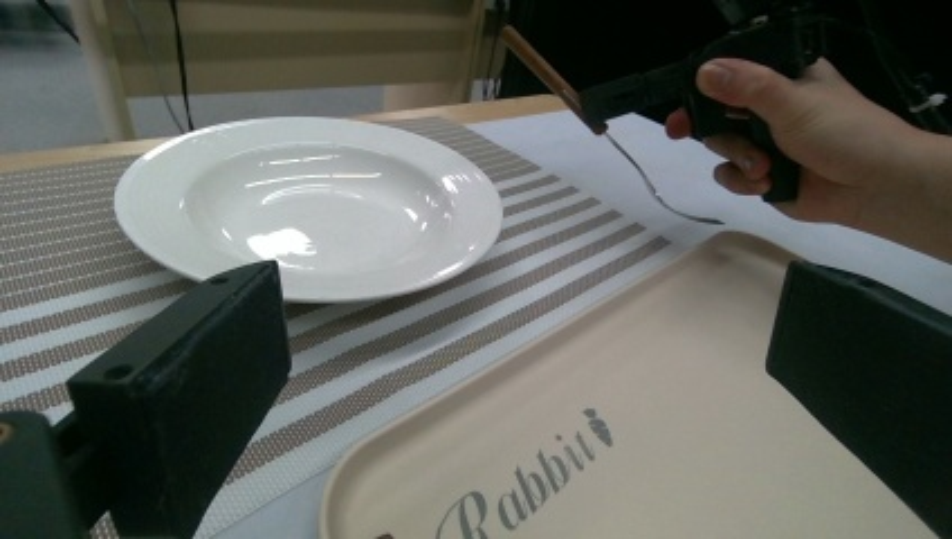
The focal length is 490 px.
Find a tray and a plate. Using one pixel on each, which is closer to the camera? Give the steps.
Tray: pixel (625, 432), depth ≈ 22.2 cm
Plate: pixel (344, 198), depth ≈ 33.7 cm
Compare the depths: 22.2 < 33.7
Answer: tray
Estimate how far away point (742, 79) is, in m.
0.27
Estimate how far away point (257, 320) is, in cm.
8.1
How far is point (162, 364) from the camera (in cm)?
5.9
